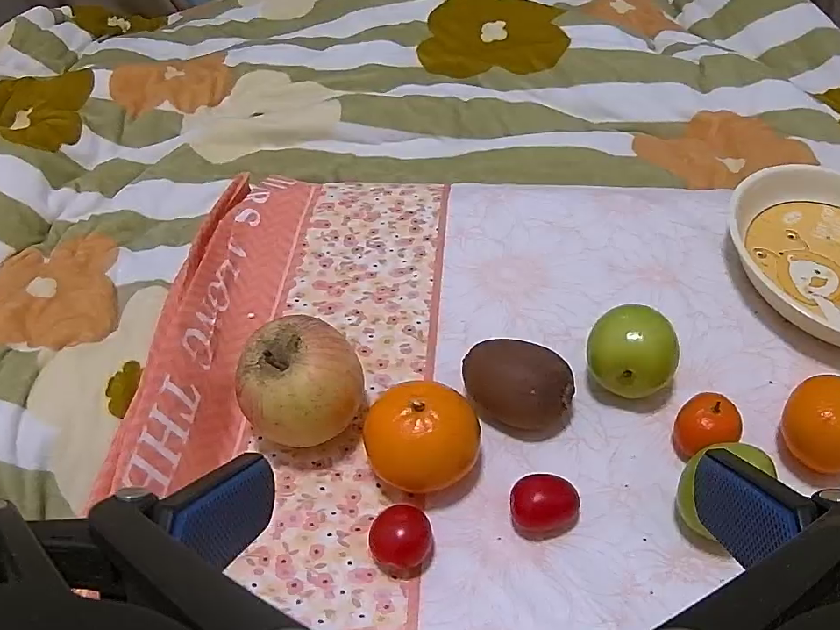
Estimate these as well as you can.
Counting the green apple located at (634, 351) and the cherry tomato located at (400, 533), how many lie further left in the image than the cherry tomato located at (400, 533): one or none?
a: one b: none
b: none
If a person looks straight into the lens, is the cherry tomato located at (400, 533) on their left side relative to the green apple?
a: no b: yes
a: no
